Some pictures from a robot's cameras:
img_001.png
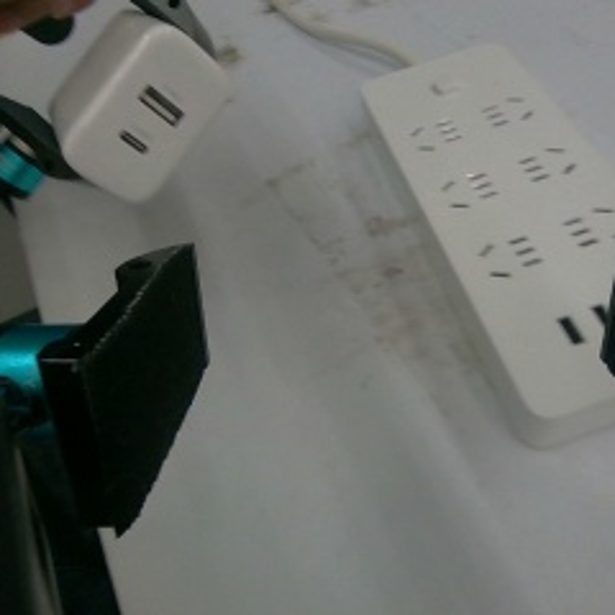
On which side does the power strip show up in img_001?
right
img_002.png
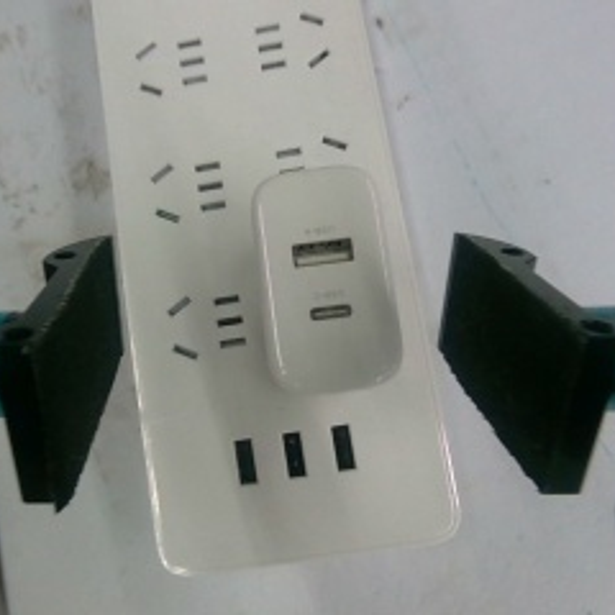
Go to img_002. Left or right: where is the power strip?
left
